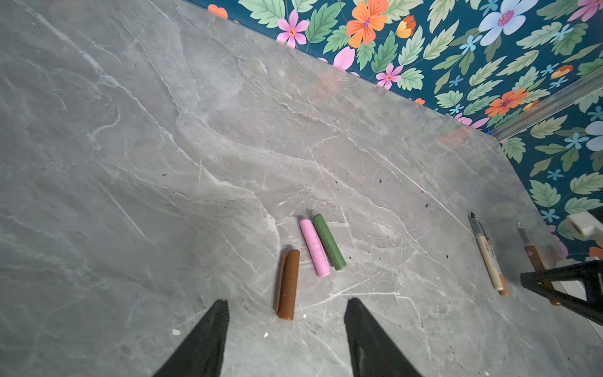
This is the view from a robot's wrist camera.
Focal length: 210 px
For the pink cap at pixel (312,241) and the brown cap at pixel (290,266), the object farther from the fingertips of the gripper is the pink cap.
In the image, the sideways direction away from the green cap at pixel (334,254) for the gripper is left.
